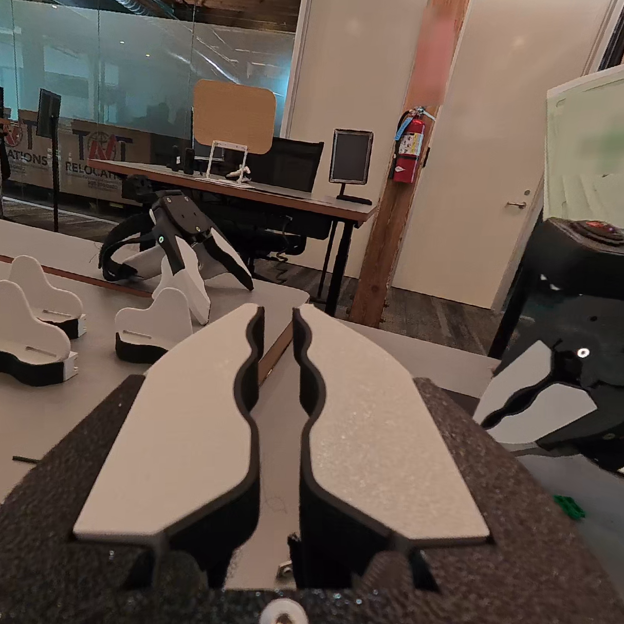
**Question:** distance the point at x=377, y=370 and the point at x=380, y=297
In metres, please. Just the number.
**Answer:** 2.49

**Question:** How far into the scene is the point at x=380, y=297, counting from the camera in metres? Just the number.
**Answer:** 2.56

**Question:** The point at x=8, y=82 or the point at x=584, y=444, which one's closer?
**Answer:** point at x=584, y=444

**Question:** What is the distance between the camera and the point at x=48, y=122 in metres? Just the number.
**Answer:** 2.94

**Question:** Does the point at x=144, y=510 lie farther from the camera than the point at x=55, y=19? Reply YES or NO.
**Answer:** NO

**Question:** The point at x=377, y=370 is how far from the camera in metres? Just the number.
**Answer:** 0.10

